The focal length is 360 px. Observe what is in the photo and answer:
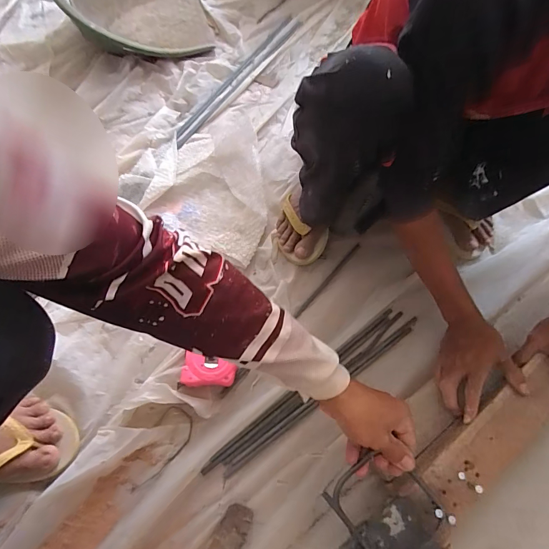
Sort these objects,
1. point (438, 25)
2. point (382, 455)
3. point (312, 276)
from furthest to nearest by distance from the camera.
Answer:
point (312, 276) → point (382, 455) → point (438, 25)

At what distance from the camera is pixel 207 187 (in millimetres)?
760

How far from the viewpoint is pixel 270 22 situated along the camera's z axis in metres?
1.019

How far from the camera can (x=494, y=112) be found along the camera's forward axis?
18.04 inches

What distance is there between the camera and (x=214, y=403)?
57.6 cm

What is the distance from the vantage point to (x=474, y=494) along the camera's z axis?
461 millimetres

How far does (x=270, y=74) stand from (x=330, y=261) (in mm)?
558

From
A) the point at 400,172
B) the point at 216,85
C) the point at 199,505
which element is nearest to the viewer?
the point at 199,505

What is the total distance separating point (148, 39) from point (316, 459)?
1.163m

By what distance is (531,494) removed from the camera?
53.8 centimetres

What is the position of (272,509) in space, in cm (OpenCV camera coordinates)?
(-0.5, 32.7, 52.6)

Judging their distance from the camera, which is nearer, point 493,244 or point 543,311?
point 543,311

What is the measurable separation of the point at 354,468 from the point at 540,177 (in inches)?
19.38

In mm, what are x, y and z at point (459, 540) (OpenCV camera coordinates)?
(246, 355, 519)

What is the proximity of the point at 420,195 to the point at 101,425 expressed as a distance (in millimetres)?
654

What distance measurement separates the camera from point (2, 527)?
496mm

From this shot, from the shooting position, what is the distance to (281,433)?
572 millimetres

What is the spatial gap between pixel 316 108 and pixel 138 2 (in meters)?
1.044

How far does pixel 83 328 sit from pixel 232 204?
37.1cm

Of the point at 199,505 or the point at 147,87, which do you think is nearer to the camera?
the point at 199,505

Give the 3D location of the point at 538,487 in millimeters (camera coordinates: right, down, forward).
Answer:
(367, 296, 541)

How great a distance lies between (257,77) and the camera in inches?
35.58

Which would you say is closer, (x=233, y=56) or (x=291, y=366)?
(x=291, y=366)
